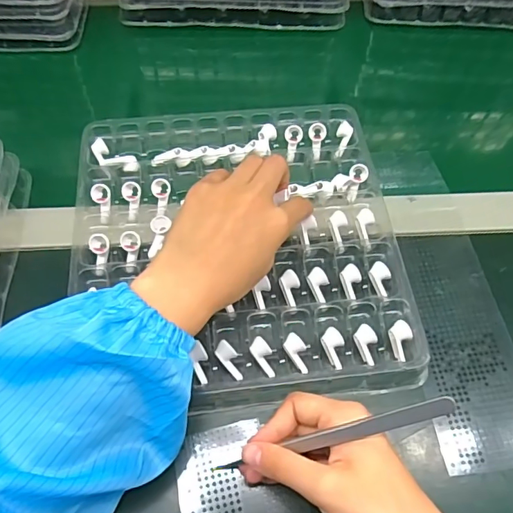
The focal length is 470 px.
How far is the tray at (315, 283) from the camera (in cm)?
38.2
